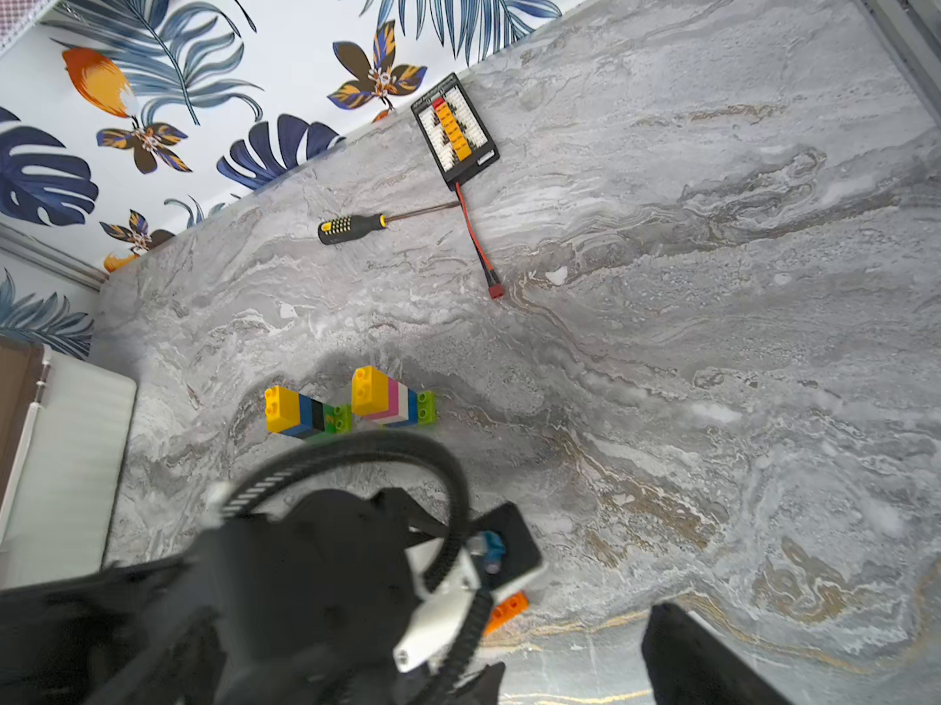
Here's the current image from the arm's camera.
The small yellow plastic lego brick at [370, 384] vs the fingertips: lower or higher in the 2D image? higher
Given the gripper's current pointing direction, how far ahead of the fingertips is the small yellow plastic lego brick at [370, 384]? 27.9 centimetres
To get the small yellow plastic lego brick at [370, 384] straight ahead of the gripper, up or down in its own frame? down
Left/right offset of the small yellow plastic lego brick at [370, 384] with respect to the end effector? left: 6.4 centimetres
